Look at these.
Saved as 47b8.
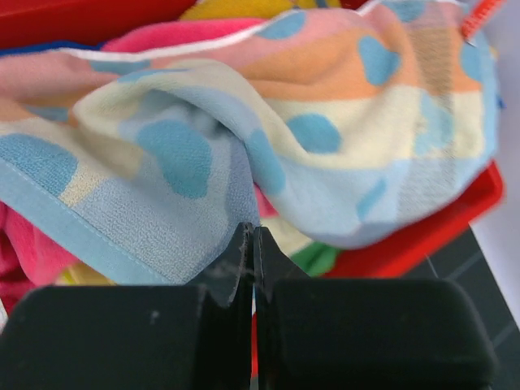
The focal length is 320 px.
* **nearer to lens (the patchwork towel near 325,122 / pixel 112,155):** pixel 112,155
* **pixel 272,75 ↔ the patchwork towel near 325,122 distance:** 5.5 centimetres
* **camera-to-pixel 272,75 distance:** 24.3 centimetres
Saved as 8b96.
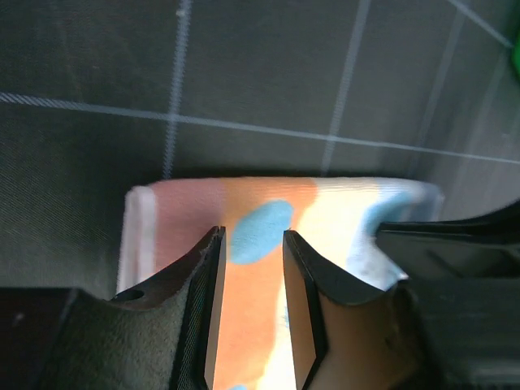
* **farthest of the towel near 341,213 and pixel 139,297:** the towel near 341,213
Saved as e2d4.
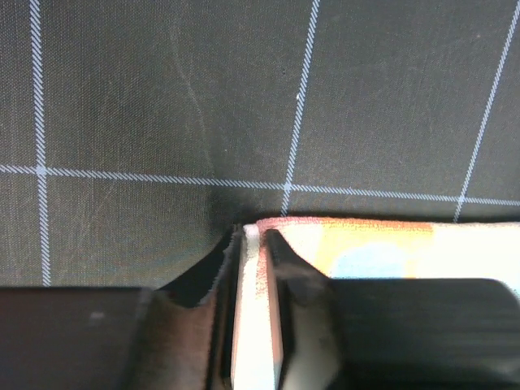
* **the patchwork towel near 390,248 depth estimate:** 17.0 centimetres
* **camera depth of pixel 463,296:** 3.3 centimetres
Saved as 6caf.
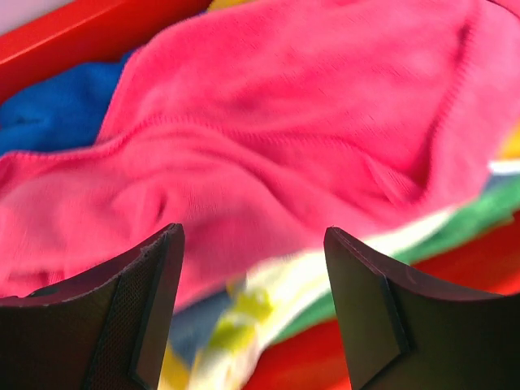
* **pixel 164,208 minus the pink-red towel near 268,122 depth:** -3.9 centimetres
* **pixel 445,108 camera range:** 18.7 centimetres
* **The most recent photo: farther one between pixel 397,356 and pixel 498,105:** pixel 498,105
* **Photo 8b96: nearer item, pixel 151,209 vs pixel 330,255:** pixel 151,209
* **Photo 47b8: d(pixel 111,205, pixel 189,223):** 3.4 centimetres
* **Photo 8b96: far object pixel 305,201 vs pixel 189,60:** pixel 305,201
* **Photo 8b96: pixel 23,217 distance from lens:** 11.9 centimetres
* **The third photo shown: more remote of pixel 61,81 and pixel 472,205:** pixel 472,205
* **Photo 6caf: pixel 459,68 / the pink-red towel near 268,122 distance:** 11.7 centimetres
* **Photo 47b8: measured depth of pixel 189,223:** 14.6 centimetres
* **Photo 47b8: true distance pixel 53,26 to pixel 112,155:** 13.1 centimetres
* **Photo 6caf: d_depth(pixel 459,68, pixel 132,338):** 9.5 centimetres
